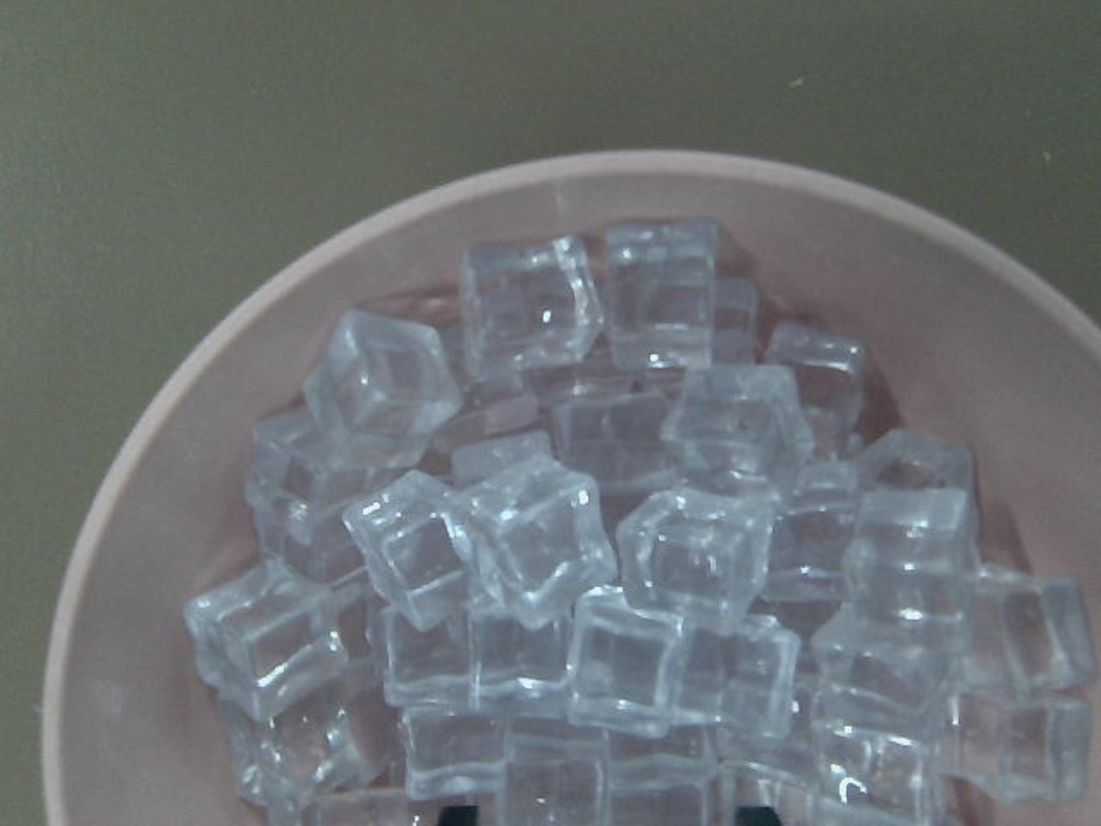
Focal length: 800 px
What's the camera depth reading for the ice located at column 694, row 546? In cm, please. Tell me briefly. Roughly 15.6cm.
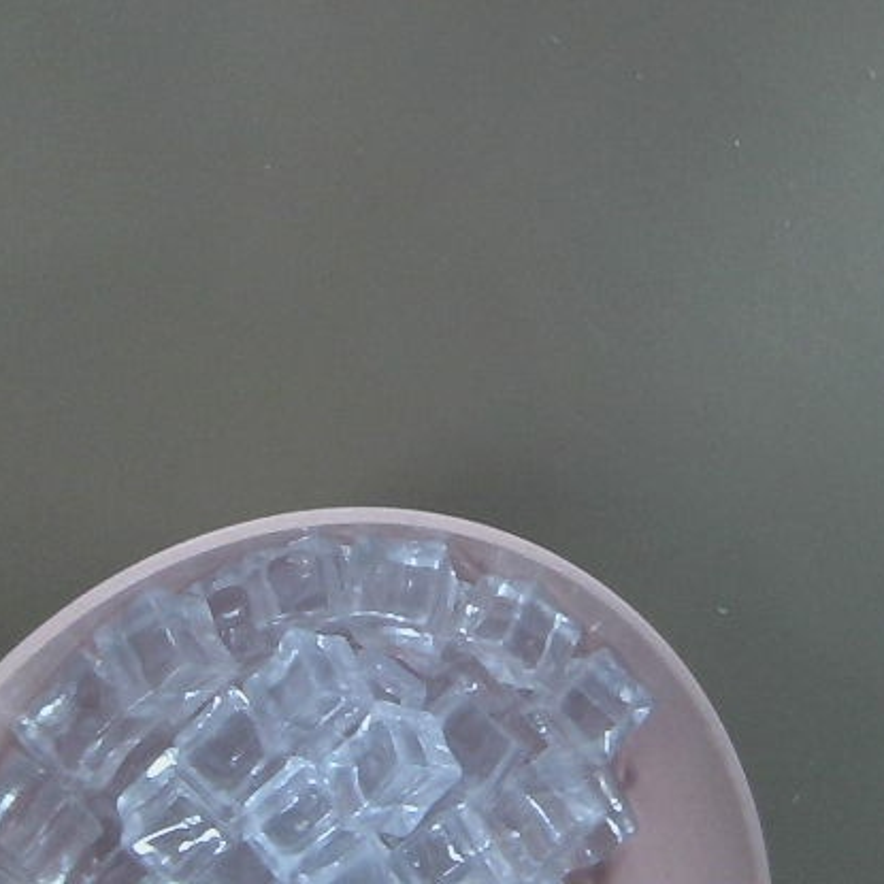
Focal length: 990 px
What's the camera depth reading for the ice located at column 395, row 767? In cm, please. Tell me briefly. Roughly 23.7cm.
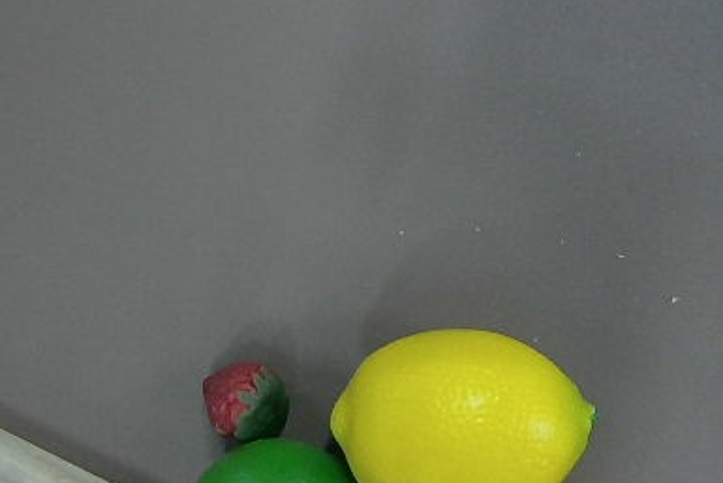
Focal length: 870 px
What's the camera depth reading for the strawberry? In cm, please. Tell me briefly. Roughly 33.7cm.
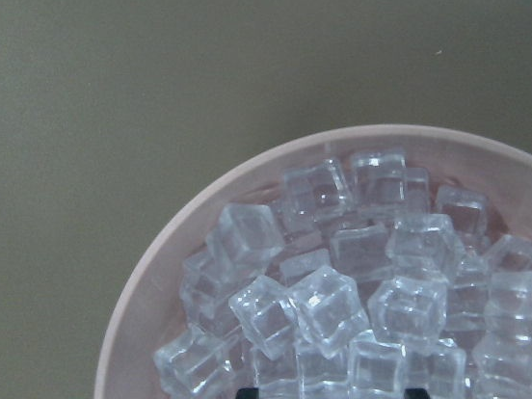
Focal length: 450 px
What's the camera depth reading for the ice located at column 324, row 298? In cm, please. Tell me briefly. Roughly 16.9cm.
